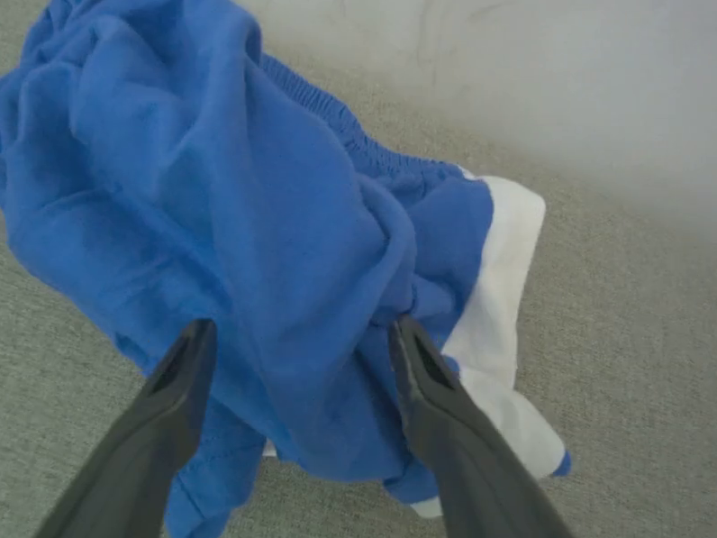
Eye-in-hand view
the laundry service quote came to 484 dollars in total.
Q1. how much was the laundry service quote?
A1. 484 dollars

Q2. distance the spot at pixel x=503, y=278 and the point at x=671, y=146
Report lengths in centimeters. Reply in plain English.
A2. My estimate is 27.4 cm.

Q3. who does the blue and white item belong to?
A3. i can't tell who owns it from the photo.

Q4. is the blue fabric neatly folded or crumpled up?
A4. it's crumpled up in a loose heap.

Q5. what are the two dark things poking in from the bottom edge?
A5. the gripper's fingers

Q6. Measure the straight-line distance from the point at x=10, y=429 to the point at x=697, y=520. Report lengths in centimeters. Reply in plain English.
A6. roughly 29.0 cm

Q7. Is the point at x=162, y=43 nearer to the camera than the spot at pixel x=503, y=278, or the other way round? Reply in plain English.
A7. The point at x=162, y=43 is closest.

